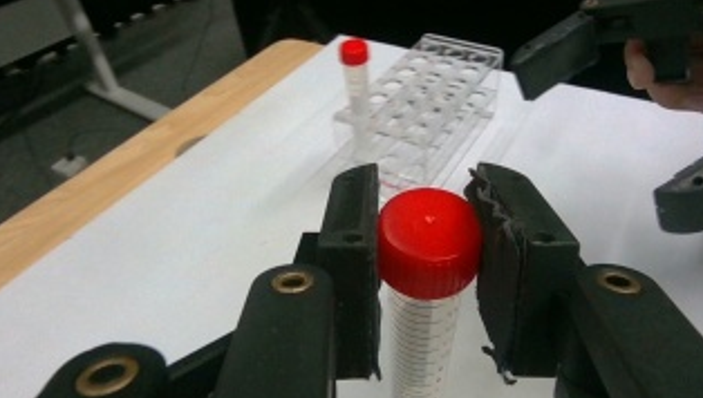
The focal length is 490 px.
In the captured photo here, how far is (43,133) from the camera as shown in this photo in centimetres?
163.7

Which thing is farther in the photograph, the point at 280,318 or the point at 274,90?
the point at 274,90

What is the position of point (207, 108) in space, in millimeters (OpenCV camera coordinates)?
(-165, -104, 564)

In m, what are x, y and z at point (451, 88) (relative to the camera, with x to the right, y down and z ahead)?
(0.083, -0.092, 0.396)

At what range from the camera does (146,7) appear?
87.47 inches

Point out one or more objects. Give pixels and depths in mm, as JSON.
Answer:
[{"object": "conical centrifuge tube", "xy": [417, 370], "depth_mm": 120}]

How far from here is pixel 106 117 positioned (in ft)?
5.491

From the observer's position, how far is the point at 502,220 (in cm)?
7.9

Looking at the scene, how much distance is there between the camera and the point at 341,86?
21.32 inches

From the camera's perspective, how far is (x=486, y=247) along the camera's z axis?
3.39 inches

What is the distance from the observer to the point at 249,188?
42.8cm

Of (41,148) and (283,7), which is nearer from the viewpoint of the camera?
(283,7)

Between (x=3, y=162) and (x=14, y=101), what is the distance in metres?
0.369

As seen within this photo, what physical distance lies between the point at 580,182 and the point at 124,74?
74.30 inches

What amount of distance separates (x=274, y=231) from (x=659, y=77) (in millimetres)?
280

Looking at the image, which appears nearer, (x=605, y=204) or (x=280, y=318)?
(x=280, y=318)

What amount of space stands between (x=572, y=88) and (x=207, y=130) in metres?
0.393

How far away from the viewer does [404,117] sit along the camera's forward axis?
1.218 ft
